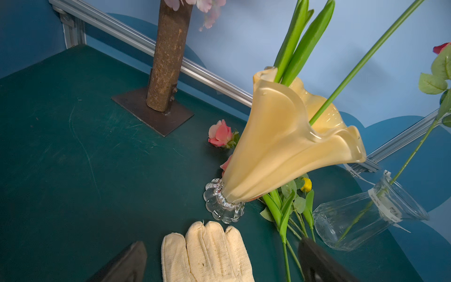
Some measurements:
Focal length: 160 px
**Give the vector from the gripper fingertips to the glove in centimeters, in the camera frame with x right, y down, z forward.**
(-2.0, 9.4, 13.1)

